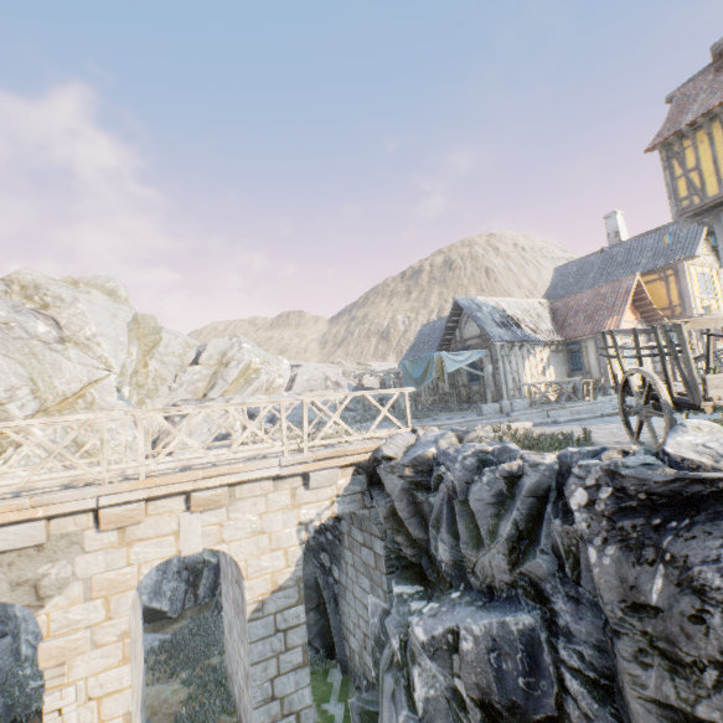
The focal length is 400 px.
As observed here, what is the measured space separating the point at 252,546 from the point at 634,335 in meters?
7.43

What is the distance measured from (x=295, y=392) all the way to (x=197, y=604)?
552 inches

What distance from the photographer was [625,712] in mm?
3799

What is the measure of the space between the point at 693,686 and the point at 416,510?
4570mm

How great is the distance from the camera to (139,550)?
6.92m

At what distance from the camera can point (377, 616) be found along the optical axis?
9.13m

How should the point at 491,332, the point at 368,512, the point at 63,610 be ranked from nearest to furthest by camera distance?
the point at 63,610, the point at 368,512, the point at 491,332

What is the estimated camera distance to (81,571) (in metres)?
6.54

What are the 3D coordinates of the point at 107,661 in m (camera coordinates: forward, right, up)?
(6.53, -4.11, -4.86)

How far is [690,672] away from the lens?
3191 millimetres

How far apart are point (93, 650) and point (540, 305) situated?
25588 millimetres

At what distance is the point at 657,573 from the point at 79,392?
85.1 ft

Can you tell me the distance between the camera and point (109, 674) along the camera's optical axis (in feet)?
21.4

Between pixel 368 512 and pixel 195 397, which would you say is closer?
pixel 368 512

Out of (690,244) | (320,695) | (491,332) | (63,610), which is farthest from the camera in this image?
(690,244)

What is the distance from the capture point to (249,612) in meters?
7.56

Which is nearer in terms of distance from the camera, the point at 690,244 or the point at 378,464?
the point at 378,464

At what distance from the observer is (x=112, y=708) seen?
21.3 feet

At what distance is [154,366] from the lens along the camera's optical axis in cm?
2734

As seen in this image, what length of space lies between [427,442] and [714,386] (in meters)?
4.65

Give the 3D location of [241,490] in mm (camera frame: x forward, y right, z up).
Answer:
(7772, -2331, -2514)

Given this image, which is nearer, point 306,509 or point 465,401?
point 306,509

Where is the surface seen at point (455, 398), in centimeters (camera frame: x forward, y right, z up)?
(2304, 550, -219)
